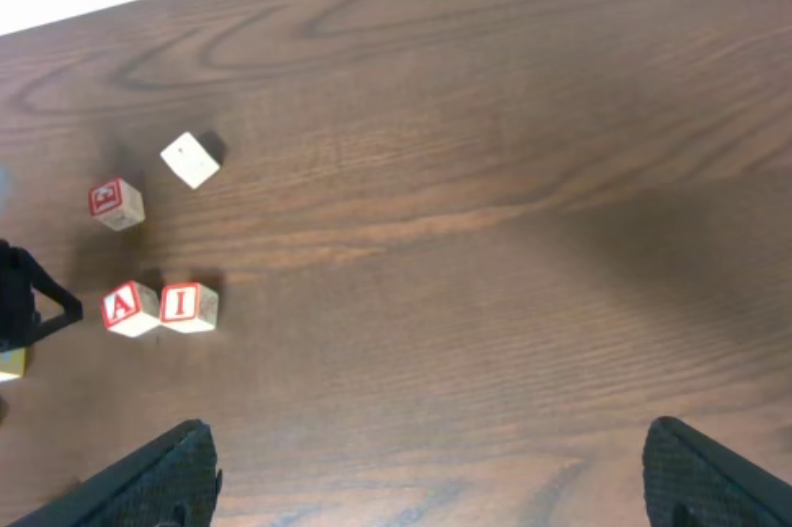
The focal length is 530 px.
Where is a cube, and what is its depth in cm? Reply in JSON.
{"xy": [128, 302], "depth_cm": 40.7}
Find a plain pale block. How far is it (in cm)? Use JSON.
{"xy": [193, 163], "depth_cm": 44.8}
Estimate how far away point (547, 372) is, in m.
0.374
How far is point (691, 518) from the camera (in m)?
0.075
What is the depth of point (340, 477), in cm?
37.0
